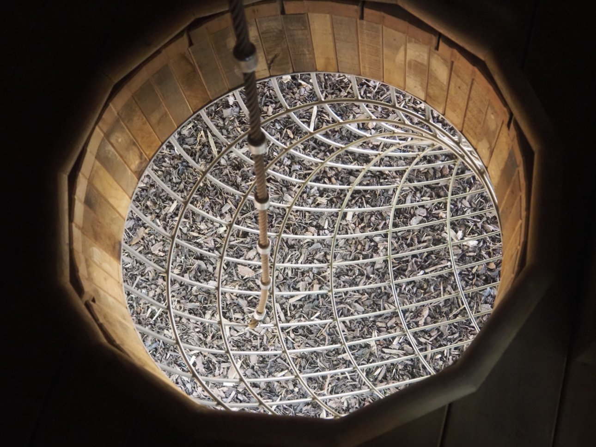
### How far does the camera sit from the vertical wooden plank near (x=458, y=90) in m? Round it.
1.7

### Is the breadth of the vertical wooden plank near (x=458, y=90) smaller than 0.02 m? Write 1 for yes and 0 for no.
0

